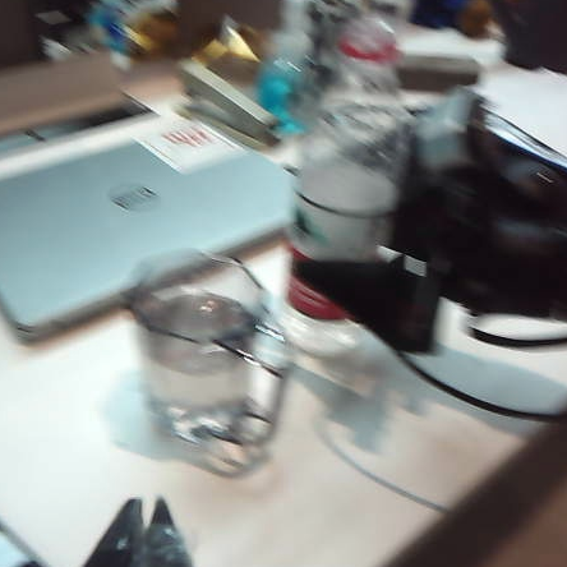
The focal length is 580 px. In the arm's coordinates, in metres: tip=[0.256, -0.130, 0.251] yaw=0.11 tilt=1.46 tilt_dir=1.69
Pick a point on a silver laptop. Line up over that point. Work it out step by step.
Silver laptop: at (56, 238)
Going straight down, the gripper lands: below the image
Offset right in the image ≈ -0.130 m
Offset up in the image ≈ 0.388 m
Image right, in the arm's axes = (cos(yaw), sin(yaw)) = (cos(0.11), sin(0.11)) = (0.994, 0.110)
Image up, in the arm's axes = (-sin(yaw), cos(yaw)) = (-0.110, 0.994)
Move = offset right × image right + offset up × image up = -0.130 × (0.994, 0.110) + 0.388 × (-0.110, 0.994) = (-0.172, 0.371) m
New position = tip + move = (0.256, -0.130) + (-0.172, 0.371) = (0.084, 0.241) m
Length of the move = √((-0.172)² + 0.371²) = 0.409 m
Lined up before the move (within 0.02 m)? 0.409 ≥ 0.02, so no
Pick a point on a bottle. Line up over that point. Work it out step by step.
Bottle: at (354, 151)
Going straight down, the gripper lands: below the image
Offset right in the image ≈ 0.092 m
Offset up in the image ≈ 0.267 m
Image right, in the arm's axes = (cos(yaw), sin(yaw)) = (cos(0.11), sin(0.11)) = (0.994, 0.110)
Image up, in the arm's axes = (-sin(yaw), cos(yaw)) = (-0.110, 0.994)
Move = offset right × image right + offset up × image up = 0.092 × (0.994, 0.110) + 0.267 × (-0.110, 0.994) = (0.062, 0.276) m
New position = tip + move = (0.256, -0.130) + (0.062, 0.276) = (0.318, 0.146) m
Length of the move = √(0.062² + 0.276²) = 0.283 m
Lined up before the move (within 0.02 m)? 0.283 ≥ 0.02, so no
